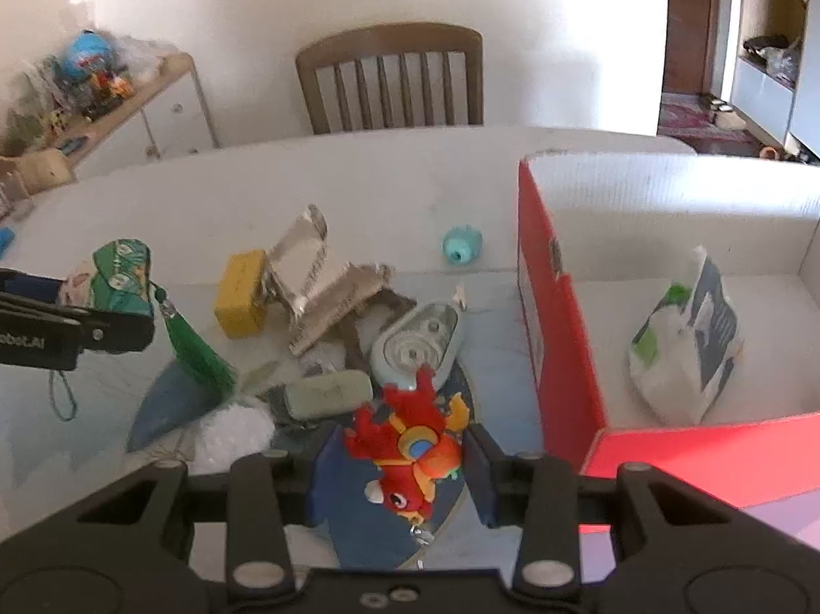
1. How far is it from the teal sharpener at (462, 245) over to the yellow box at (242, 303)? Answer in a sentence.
The distance from the teal sharpener at (462, 245) to the yellow box at (242, 303) is 17.8 cm.
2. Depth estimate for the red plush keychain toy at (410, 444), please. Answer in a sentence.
The red plush keychain toy at (410, 444) has a depth from the camera of 13.8 cm.
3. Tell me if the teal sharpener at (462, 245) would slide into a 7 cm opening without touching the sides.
Yes
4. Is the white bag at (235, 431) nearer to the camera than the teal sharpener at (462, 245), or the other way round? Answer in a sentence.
In the comparison between the teal sharpener at (462, 245) and the white bag at (235, 431), the closer to the camera is the white bag.
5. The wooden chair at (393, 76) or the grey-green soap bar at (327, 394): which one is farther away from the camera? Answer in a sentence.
Given the wooden chair at (393, 76) and the grey-green soap bar at (327, 394), the farther one from the lens is the wooden chair.
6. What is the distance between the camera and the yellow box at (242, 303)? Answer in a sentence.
The range from the camera to the yellow box at (242, 303) is 34.9 cm.
